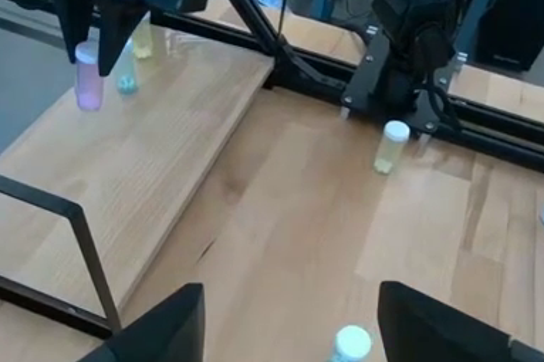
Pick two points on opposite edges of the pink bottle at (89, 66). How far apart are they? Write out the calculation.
Physical span ~ 6.6 cm
Edge pixels: (89, 40), (89, 110)
Span in the image = 110 - 40 = 70 px
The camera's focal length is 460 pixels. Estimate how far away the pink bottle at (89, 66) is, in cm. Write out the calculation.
Depth = focal length * physical span / span in the image = 460 * 6.6 / 70 = 43.4 cm
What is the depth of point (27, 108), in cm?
185.3
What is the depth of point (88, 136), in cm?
49.1
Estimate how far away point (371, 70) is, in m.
0.632
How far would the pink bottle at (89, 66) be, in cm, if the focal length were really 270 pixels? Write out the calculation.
Depth = focal length * physical span / span in the image = 270 * 6.6 / 70 = 25.5 cm
